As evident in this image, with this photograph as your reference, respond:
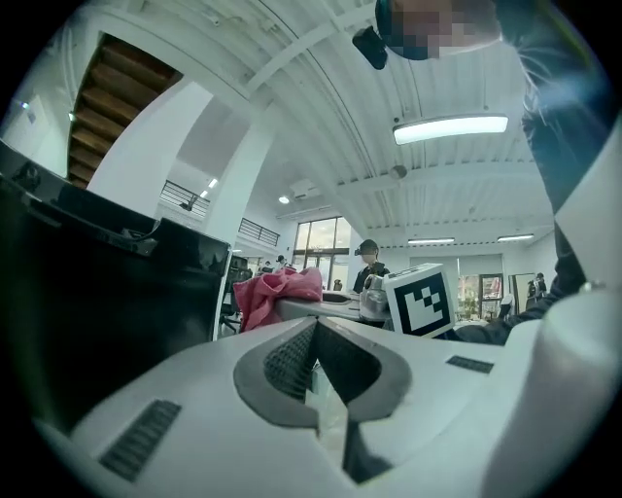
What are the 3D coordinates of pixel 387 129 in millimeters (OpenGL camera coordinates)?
(831, 1284, -1301)

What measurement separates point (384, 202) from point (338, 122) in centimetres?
176.4

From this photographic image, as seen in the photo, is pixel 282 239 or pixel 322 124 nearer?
pixel 322 124

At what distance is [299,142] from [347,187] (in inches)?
42.69

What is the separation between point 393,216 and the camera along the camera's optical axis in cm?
302.3

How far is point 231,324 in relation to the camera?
6.087 ft

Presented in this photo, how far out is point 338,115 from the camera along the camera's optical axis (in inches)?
49.86

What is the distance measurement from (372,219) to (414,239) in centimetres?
120.5

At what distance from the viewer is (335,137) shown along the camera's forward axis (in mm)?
1552

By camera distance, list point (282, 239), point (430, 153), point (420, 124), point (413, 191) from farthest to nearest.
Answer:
point (282, 239), point (413, 191), point (430, 153), point (420, 124)

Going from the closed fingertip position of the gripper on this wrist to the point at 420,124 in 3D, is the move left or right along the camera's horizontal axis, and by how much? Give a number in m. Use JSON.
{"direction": "right", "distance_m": 0.915}

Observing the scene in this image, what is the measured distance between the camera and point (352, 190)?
2.260 m

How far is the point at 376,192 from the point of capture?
7.795 feet

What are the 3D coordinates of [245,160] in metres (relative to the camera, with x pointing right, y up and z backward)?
(-0.525, 0.643, -0.990)

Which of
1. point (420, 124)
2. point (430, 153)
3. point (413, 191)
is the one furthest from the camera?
point (413, 191)

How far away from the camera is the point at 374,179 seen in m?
2.032

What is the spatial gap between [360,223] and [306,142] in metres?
2.153

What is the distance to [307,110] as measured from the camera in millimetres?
1257

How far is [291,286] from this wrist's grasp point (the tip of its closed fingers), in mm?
67

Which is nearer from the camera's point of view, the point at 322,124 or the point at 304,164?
the point at 322,124

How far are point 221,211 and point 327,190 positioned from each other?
1.717 meters

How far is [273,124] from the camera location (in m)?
1.205

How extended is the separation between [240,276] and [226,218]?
47.54 inches

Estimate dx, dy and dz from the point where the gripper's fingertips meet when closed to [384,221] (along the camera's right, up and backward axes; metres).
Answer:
(1.690, 0.596, -3.183)

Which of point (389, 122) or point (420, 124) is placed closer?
point (420, 124)

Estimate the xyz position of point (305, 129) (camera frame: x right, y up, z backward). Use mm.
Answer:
(-92, 1368, -1500)
